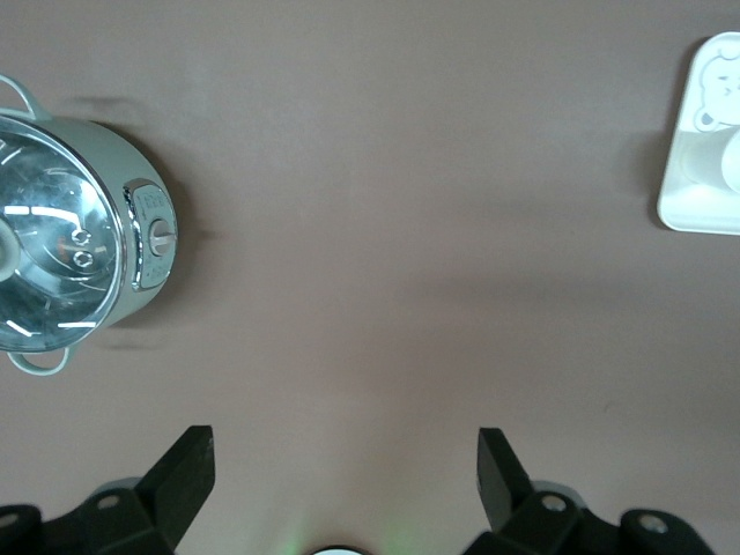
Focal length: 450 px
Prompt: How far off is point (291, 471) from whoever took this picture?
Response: 26.1 inches

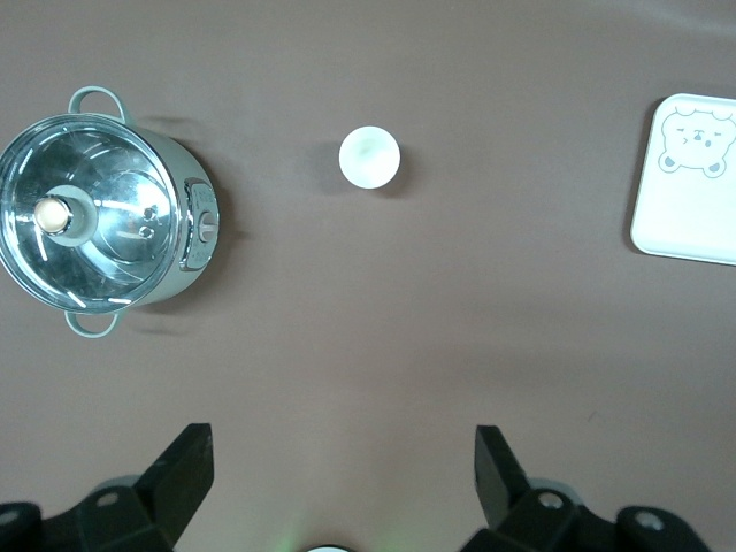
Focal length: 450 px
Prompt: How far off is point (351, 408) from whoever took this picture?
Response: 27.1 inches

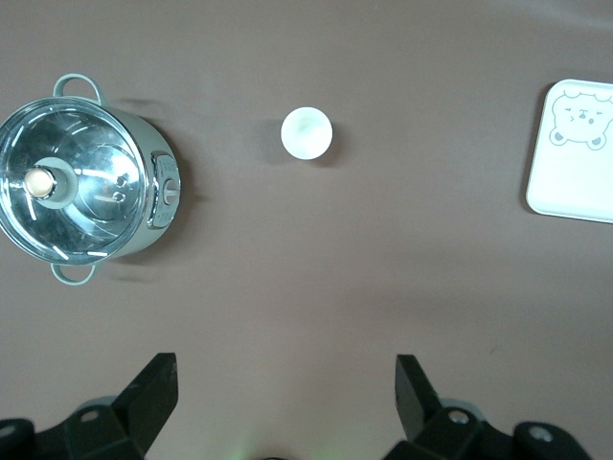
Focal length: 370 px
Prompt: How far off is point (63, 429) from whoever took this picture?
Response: 4.0 inches

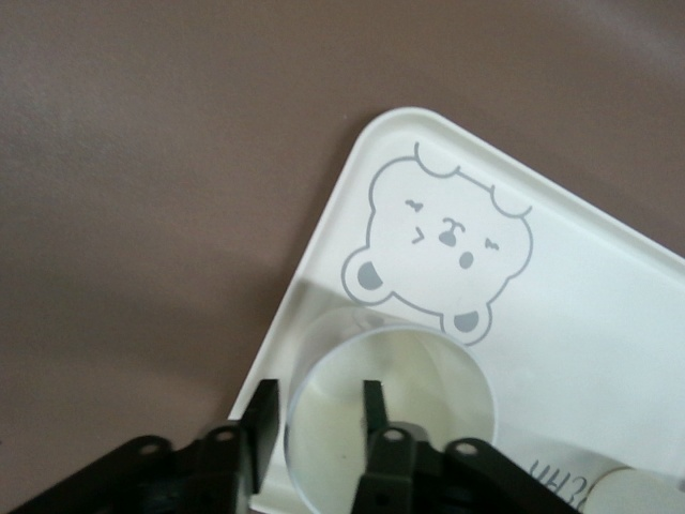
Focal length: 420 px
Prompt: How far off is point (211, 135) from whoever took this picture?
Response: 7.9 inches

